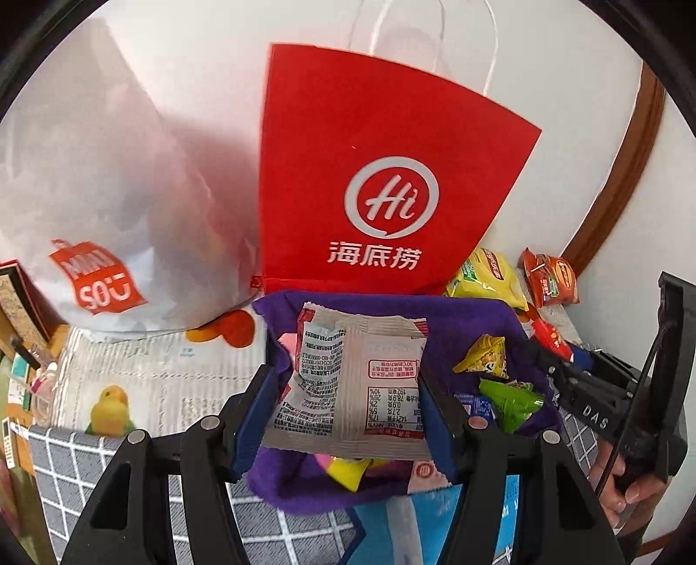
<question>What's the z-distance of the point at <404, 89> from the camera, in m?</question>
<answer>The point at <404, 89> sits about 0.138 m away.</answer>
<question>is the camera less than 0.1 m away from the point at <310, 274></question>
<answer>No</answer>
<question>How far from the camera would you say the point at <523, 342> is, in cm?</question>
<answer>Roughly 31.1 cm from the viewpoint.</answer>
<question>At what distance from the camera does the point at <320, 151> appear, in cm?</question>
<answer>Maybe 17.3 cm.</answer>
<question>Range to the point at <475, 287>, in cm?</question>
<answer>About 34.9 cm.</answer>
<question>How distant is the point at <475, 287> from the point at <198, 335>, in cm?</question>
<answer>~36.3 cm</answer>
